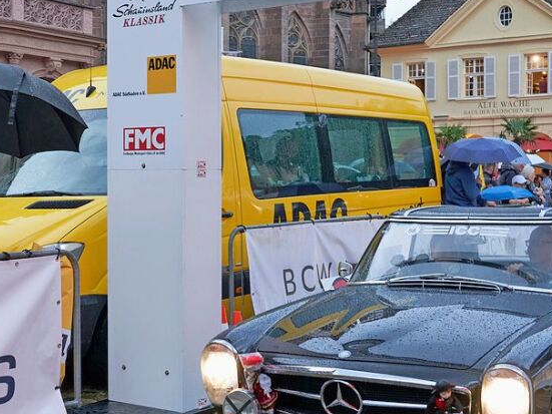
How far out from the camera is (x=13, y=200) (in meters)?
8.44

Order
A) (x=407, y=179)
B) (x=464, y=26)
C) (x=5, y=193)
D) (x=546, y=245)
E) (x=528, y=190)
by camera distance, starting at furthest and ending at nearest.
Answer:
1. (x=464, y=26)
2. (x=528, y=190)
3. (x=407, y=179)
4. (x=5, y=193)
5. (x=546, y=245)

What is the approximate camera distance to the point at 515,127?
45514mm

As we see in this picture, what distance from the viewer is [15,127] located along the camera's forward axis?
7.13m

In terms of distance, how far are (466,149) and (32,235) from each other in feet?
24.8

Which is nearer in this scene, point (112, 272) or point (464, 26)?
point (112, 272)

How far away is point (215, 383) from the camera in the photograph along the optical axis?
575 cm

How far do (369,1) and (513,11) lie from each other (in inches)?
708

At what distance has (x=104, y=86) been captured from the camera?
9429 millimetres

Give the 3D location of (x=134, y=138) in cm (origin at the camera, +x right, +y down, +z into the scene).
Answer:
(-106, -51, 752)

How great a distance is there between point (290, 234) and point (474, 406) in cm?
463

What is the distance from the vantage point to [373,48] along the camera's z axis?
53480mm

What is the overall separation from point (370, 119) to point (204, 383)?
20.8 feet

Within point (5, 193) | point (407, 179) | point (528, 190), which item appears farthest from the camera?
point (528, 190)

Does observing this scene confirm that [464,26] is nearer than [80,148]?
No

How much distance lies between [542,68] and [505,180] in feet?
86.8

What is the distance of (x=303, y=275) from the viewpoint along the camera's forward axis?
9683mm

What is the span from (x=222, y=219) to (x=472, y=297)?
136 inches

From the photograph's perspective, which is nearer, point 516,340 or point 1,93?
point 516,340

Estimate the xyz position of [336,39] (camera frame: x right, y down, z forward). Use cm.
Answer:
(338, -941, 5685)

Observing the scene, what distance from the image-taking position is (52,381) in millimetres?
6267

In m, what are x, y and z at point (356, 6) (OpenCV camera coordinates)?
(4.63, -11.57, 58.34)

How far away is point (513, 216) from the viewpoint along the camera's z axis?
6.73 metres
